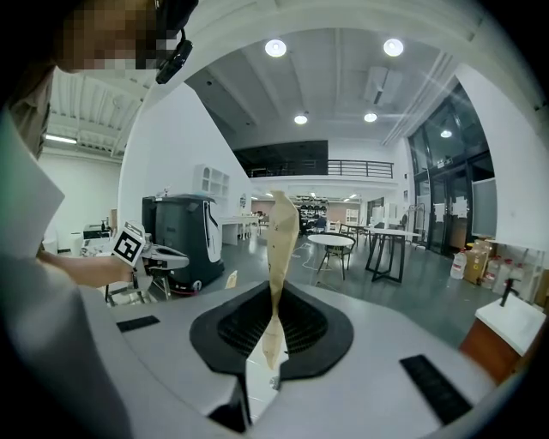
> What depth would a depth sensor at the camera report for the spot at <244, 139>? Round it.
6.9 m.
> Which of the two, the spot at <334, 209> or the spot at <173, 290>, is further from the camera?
The spot at <334, 209>.
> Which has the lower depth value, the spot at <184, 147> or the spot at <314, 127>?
The spot at <184, 147>.
